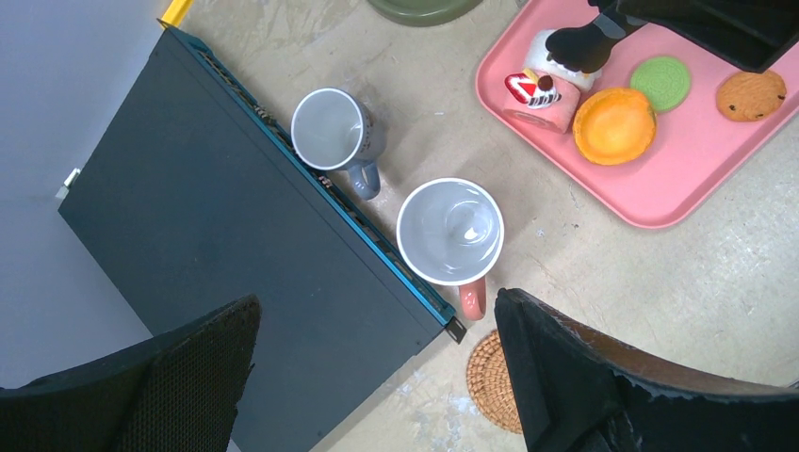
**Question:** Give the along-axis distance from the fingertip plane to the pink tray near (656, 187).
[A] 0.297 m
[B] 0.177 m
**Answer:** B

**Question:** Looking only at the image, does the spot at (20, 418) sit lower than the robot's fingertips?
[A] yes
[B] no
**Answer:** A

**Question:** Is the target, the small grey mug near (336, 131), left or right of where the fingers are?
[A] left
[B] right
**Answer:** A

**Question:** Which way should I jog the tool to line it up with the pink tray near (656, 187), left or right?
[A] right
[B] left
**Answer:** A

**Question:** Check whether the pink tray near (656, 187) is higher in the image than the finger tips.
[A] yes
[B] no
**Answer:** A

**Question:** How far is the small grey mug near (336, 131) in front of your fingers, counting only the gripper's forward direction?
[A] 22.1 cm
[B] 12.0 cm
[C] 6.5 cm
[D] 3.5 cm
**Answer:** A

